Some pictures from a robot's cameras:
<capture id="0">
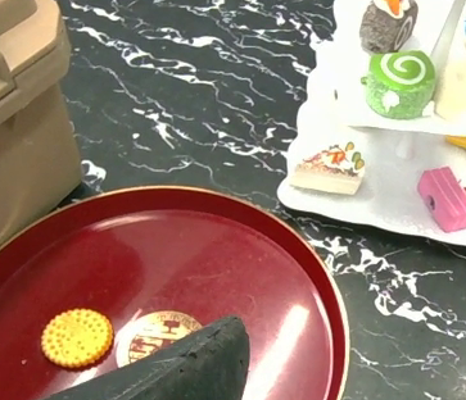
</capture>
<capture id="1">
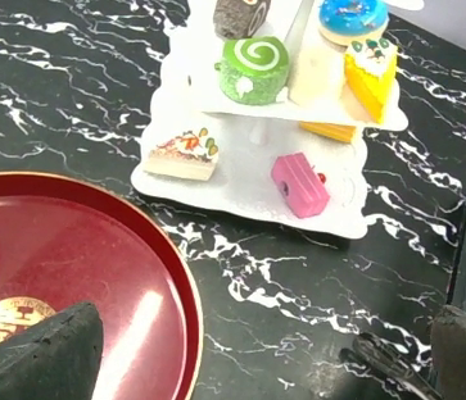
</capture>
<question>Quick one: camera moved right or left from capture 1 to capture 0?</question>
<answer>left</answer>
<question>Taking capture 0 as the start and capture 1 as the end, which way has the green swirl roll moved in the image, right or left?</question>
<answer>left</answer>
